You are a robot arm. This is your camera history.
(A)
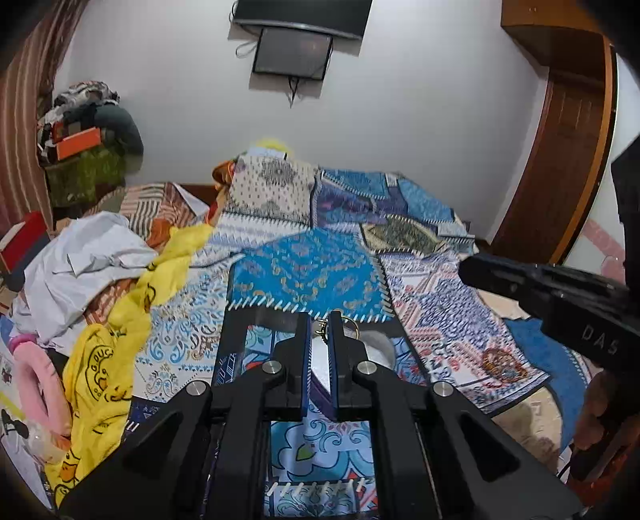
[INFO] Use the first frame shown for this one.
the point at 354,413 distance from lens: 66mm
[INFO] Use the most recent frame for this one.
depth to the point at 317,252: 395mm
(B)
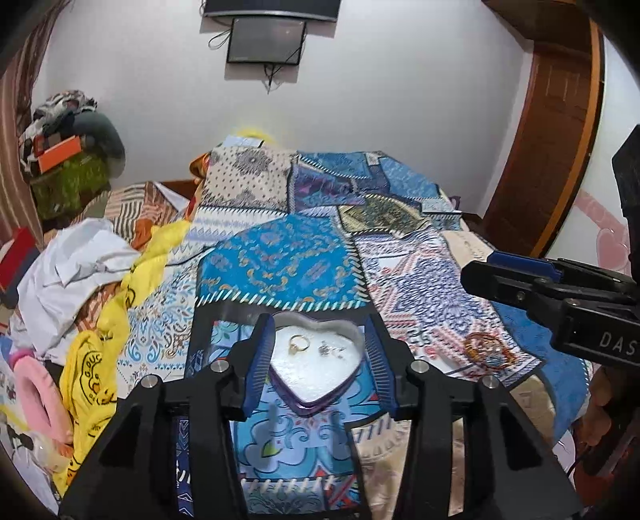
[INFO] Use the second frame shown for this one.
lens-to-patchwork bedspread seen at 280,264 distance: 338mm
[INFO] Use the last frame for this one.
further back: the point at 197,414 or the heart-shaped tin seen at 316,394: the heart-shaped tin seen at 316,394
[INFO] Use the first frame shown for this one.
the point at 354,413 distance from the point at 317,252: 334mm
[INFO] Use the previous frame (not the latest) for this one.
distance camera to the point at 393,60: 1096mm
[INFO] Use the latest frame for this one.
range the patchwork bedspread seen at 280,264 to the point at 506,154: 2345mm
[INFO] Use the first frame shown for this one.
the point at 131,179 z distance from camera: 1263mm
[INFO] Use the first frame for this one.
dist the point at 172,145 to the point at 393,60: 1470mm
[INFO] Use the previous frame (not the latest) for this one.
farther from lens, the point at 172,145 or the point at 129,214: the point at 172,145
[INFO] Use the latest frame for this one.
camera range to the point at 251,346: 91mm
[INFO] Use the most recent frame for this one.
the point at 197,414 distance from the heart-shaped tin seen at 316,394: 146mm
